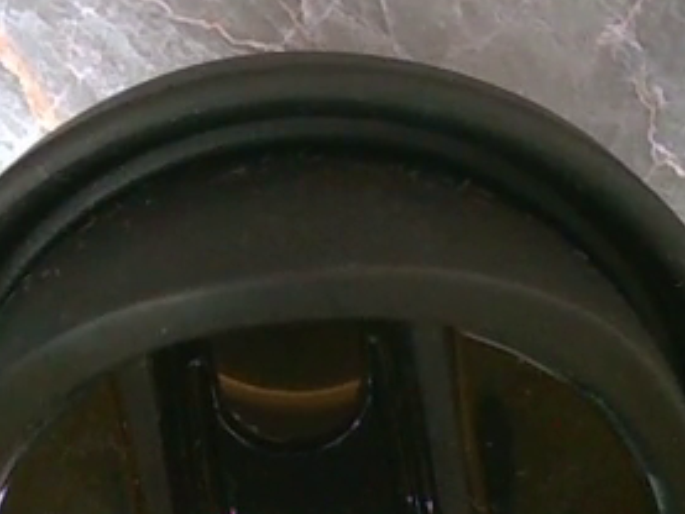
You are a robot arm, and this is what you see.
Between point (634, 77) and point (673, 369), the nearer to the camera turns out to be point (673, 369).
Out of point (545, 144) and point (654, 67), closest to the camera is point (545, 144).
From the viewpoint of this photo, the takeout coffee at (312, 455) is 8.7cm away.
The z-distance from the camera to point (572, 381) is 7.7cm.
In camera coordinates, point (676, 446) has a depth of 8.0cm.
